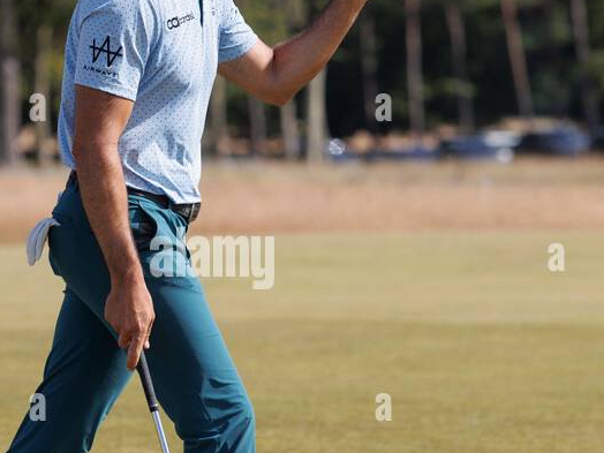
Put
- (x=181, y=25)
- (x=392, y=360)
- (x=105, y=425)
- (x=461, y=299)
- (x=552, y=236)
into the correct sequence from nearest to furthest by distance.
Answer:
(x=181, y=25), (x=105, y=425), (x=392, y=360), (x=461, y=299), (x=552, y=236)

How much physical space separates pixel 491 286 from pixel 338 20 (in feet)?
63.0

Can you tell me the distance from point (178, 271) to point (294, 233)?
1237 inches

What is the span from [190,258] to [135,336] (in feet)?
1.80

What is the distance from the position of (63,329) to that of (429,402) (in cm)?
831

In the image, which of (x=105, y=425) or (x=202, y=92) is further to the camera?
(x=105, y=425)

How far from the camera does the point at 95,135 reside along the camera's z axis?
21.2 ft

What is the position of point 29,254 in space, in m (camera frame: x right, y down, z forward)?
(-0.85, 0.09, 6.99)

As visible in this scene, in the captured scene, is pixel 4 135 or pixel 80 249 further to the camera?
pixel 4 135

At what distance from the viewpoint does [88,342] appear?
6.88 meters

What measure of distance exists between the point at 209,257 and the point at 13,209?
10887mm

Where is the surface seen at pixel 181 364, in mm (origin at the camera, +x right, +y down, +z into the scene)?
(-362, 415, 6734)

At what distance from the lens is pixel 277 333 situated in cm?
1995

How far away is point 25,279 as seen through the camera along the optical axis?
26402 millimetres

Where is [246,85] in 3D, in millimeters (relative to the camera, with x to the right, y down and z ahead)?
(-184, -461, 7401)

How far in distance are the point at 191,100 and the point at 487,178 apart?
186ft

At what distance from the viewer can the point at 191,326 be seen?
674 cm

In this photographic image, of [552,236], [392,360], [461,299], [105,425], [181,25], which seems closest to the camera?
[181,25]

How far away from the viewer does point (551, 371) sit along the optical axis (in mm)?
16950

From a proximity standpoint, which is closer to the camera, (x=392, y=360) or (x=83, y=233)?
(x=83, y=233)

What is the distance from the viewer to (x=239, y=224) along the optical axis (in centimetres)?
3839

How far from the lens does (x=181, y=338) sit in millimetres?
6717

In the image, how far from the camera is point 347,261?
99.8ft
